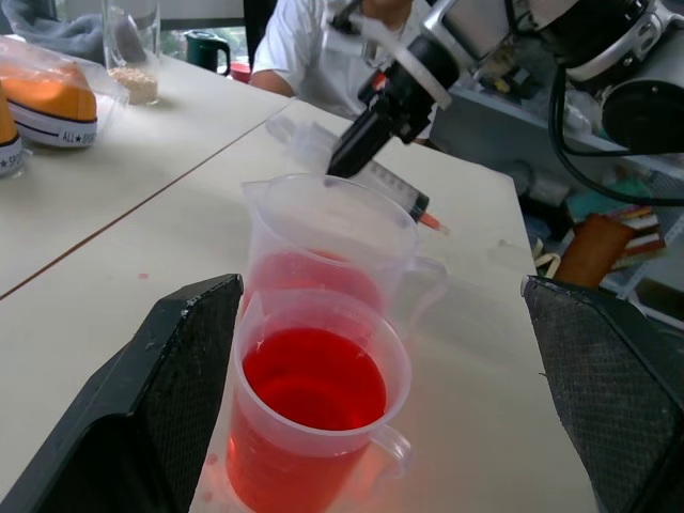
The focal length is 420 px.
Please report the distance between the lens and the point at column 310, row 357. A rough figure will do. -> 217 millimeters
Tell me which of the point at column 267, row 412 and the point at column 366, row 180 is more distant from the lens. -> the point at column 366, row 180
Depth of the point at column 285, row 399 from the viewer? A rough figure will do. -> 208 millimeters
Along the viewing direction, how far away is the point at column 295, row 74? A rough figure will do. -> 922 millimeters
